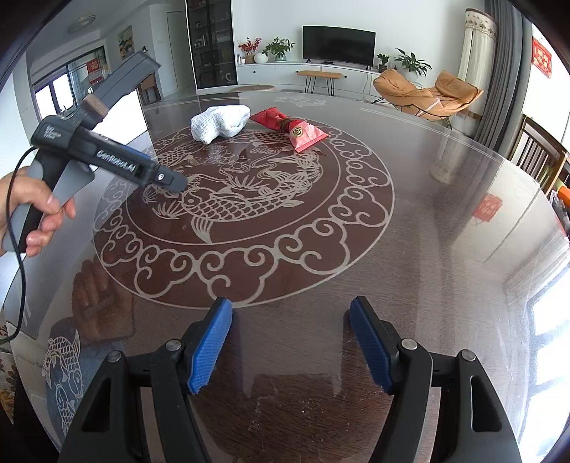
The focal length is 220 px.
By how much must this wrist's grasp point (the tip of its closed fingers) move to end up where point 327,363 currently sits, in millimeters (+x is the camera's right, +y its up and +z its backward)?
(21, -29, 21)

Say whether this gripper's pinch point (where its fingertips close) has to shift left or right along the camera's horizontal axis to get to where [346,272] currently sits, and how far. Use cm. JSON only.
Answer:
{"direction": "right", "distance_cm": 3.8}

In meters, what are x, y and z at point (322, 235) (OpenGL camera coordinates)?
(0.025, 0.007, -0.164)

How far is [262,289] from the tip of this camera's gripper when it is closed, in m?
0.022

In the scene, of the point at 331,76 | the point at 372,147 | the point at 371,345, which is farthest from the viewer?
the point at 331,76

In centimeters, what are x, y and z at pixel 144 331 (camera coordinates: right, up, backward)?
(-9.7, -5.8, -11.6)

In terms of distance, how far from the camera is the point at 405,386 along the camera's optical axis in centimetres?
5.3

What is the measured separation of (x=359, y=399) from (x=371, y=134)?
1.099ft

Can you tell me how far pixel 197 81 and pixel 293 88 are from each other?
171.2 cm

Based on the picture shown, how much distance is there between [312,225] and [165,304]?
0.124m

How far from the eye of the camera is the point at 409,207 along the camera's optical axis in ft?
0.609

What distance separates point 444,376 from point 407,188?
0.194 metres

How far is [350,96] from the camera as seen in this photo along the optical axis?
2.172 m

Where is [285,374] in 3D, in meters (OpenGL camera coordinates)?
(-0.002, -0.071, -0.104)

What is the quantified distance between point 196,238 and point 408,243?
171 millimetres

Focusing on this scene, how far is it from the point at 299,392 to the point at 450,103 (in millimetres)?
2103

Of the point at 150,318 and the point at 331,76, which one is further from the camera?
the point at 331,76

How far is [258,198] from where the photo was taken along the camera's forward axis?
192mm

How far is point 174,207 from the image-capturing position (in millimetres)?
190

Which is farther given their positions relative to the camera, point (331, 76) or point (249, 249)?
point (331, 76)

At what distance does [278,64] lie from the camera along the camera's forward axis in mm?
2140

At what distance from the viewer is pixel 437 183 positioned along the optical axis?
21.4 centimetres

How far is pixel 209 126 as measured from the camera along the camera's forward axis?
0.246 meters

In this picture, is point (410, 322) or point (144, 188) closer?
point (410, 322)

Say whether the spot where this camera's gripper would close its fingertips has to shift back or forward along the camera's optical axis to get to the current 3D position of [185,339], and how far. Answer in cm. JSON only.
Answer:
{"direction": "back", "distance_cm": 5.0}

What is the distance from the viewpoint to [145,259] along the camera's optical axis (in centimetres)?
15.2

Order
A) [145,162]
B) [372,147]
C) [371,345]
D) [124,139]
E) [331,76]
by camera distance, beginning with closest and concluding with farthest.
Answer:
[371,345] → [145,162] → [372,147] → [124,139] → [331,76]
